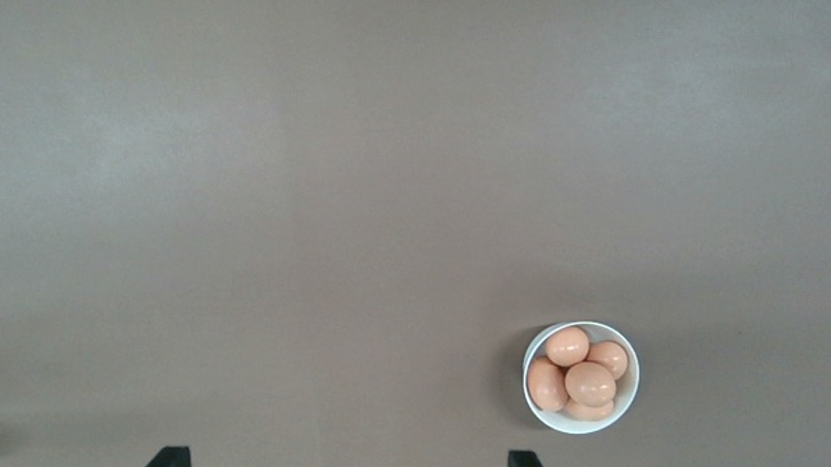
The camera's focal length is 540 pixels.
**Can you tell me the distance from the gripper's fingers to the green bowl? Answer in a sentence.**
I don't see the green bowl anywhere in the frame.

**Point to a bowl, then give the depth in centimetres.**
x=581, y=377, 52cm

